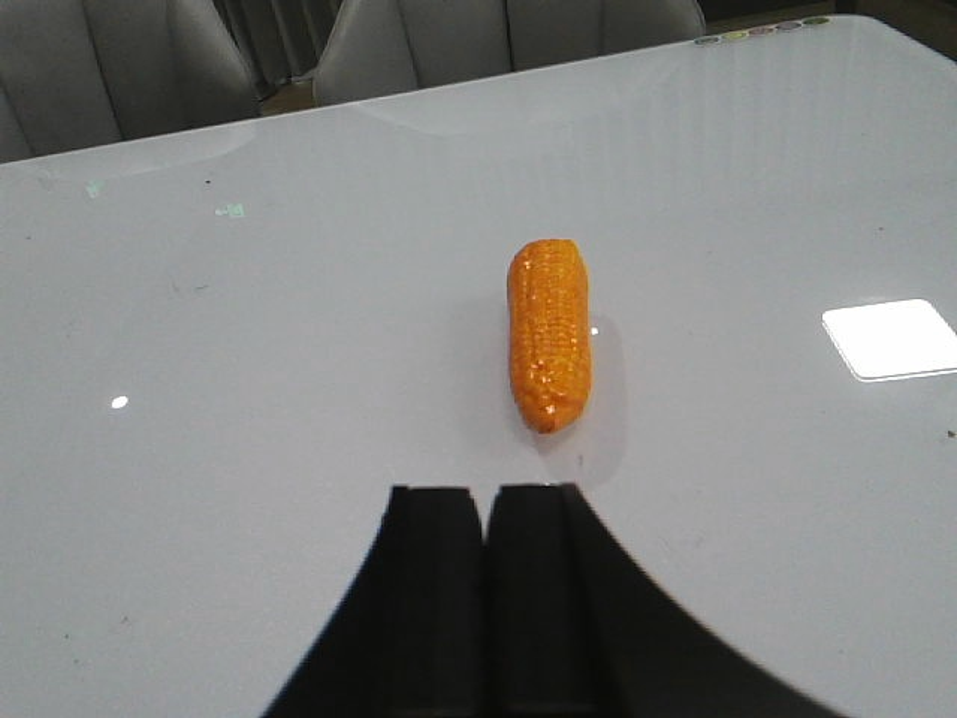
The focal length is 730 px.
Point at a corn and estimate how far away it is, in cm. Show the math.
Location: (549, 352)
Opposite edges: (510, 337), (588, 335)
Span in pixels = sqrt((588 - 510)^2 + (337 - 335)^2) = 78 px
Real span ≈ 3.7 cm
Distance = focal length * real span / span in pixels = 730 * 3.7 / 78 = 34.6 cm
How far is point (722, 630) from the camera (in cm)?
25.4
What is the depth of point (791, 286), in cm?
40.8
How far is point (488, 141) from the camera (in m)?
0.677
